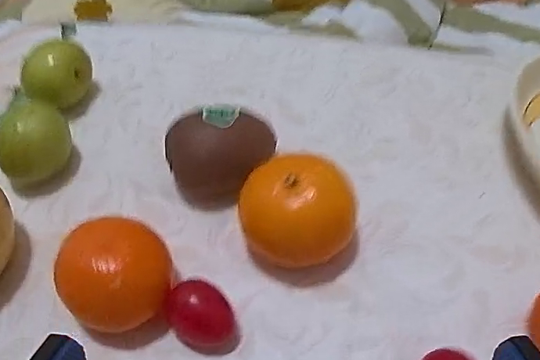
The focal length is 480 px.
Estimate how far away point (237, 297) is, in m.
0.238
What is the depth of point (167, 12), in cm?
72.7
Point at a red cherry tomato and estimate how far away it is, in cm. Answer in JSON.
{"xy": [199, 312], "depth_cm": 21.0}
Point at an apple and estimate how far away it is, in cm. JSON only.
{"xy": [56, 72], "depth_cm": 29.4}
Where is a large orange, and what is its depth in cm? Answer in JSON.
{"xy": [113, 266], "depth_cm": 20.1}
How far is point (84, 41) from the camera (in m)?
0.381
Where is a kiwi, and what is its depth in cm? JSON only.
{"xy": [213, 146], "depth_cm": 25.2}
